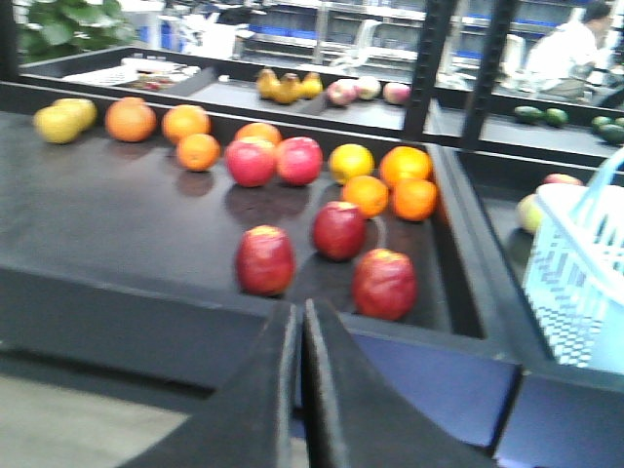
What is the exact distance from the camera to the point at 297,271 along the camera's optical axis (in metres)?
0.648

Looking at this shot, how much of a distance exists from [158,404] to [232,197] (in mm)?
380

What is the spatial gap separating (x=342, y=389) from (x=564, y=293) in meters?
0.517

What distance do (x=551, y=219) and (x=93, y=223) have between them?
60.3 centimetres

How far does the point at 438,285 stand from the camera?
0.658 meters

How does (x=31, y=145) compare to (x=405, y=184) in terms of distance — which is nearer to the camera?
(x=405, y=184)

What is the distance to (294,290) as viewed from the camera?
1.989 feet

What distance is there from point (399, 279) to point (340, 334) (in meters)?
0.448

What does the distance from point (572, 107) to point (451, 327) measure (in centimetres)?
148.2

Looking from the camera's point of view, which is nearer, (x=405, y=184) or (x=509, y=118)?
(x=405, y=184)

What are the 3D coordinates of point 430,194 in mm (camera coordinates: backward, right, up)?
(-816, 218, 31)

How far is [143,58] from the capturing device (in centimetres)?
188.3

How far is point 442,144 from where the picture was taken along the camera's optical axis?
1161mm

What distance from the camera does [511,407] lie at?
42.4cm

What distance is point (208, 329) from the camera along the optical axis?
451 millimetres

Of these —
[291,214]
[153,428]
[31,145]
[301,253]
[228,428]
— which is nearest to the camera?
[228,428]

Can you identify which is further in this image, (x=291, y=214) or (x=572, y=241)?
(x=291, y=214)

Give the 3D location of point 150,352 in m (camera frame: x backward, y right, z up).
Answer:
(-0.474, -0.147, -0.136)

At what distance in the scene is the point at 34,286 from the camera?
18.36 inches

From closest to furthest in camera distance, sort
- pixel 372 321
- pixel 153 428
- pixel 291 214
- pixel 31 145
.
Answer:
pixel 372 321, pixel 153 428, pixel 291 214, pixel 31 145

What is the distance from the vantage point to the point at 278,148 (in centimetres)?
92.4

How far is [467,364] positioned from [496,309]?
0.097 meters

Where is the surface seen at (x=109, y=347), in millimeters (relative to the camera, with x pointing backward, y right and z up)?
(-481, -189, -133)
